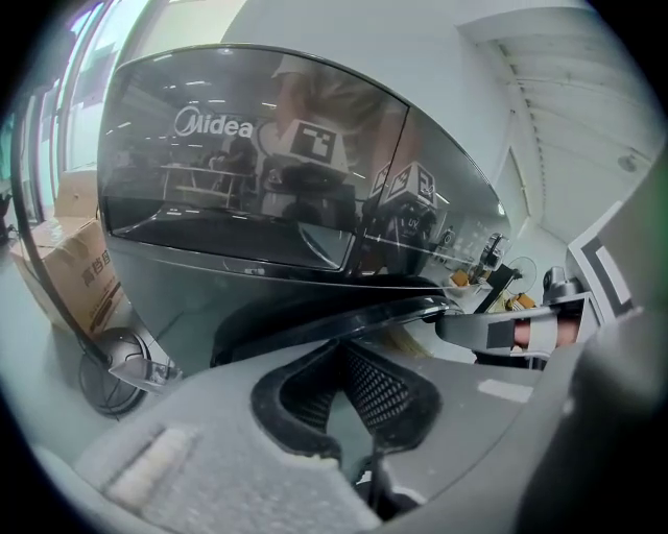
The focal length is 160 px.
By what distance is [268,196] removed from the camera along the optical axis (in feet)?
0.266

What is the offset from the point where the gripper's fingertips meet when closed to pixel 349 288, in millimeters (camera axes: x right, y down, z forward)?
(4, -31, 26)

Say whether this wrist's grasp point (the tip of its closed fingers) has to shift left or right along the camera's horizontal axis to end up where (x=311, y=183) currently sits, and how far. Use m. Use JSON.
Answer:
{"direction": "left", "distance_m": 0.022}

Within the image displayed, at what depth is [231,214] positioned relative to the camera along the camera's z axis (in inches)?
3.13

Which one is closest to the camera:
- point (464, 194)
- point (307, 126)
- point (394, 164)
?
point (307, 126)

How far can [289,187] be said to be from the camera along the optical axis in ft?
0.267

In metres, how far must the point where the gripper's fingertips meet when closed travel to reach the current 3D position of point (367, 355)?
0.031

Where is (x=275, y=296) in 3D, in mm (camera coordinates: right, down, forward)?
(-49, 27, 121)

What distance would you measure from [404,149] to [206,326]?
0.725 feet

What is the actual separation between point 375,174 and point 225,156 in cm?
8.6

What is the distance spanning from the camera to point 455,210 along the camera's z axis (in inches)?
4.89

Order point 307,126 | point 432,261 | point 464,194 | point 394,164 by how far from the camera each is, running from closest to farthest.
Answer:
point 307,126 → point 394,164 → point 464,194 → point 432,261

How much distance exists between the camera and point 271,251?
0.100 meters

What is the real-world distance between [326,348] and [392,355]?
0.136 feet

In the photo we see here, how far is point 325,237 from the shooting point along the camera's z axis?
4.13 inches

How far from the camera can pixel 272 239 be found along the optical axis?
96 mm

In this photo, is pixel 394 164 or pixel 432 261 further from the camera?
pixel 432 261

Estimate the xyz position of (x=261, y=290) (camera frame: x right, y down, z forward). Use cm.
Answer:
(-5.7, 2.1, 11.5)

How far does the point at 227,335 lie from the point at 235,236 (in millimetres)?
110

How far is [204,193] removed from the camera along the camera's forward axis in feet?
0.224

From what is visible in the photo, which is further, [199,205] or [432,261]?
[432,261]

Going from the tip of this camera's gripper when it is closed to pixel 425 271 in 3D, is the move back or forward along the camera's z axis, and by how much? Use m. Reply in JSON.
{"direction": "forward", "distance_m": 0.047}

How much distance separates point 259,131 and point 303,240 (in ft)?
0.223

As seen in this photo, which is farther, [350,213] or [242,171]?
[350,213]

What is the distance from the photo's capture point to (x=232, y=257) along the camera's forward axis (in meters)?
0.094

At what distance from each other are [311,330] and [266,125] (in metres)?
0.136

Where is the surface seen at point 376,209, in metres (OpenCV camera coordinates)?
(0.028, -0.037, 0.103)
